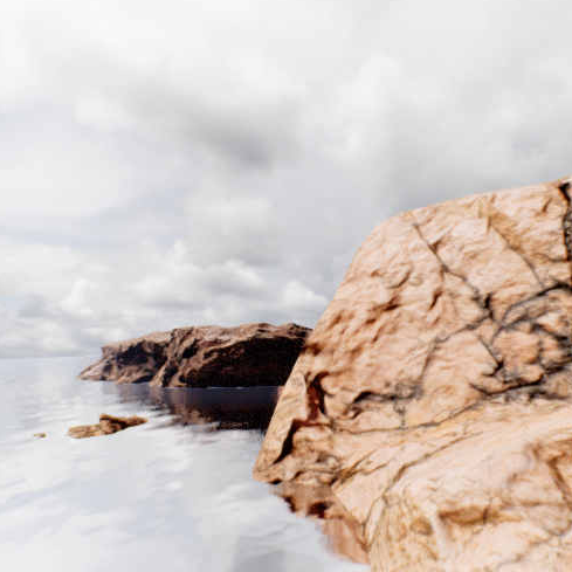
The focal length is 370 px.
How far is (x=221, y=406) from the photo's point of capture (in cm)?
6522

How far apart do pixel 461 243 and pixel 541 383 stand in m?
16.7

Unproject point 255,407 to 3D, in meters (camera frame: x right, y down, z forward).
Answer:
(-5.03, 20.91, 62.85)

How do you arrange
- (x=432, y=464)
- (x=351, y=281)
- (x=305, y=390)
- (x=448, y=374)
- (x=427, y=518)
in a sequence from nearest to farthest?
(x=427, y=518) → (x=432, y=464) → (x=448, y=374) → (x=305, y=390) → (x=351, y=281)

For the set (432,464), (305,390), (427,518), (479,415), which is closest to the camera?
(427,518)

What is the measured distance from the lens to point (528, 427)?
17264 millimetres

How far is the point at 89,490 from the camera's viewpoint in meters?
29.7

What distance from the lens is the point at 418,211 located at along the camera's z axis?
4780cm

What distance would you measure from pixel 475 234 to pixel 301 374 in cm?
2395

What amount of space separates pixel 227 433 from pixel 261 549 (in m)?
27.1

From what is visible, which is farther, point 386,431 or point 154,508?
point 386,431

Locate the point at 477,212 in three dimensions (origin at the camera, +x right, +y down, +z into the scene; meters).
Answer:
(21.12, -7.94, 40.54)

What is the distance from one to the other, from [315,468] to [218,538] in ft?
34.6

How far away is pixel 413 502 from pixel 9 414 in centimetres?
7352

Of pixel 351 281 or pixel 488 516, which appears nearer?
pixel 488 516

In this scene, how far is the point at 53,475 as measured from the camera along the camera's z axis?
3379cm

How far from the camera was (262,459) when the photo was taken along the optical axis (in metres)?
31.6

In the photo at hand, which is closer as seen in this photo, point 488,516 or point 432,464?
point 488,516

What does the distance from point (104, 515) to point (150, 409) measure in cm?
4139

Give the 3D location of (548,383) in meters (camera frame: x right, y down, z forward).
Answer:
(21.04, 7.83, 28.44)

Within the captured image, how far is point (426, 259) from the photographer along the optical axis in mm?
41830

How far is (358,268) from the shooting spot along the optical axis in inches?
1828

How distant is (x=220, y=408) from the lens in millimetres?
63158
